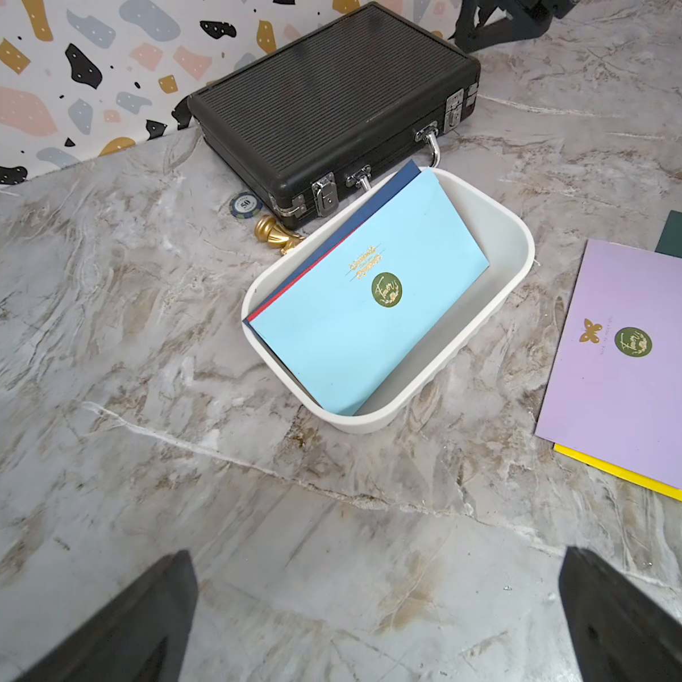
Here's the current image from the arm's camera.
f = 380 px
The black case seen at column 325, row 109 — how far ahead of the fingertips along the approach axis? 41.9 cm
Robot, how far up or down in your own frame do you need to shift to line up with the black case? 12.3 cm up
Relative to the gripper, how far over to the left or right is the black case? 5.6 cm left
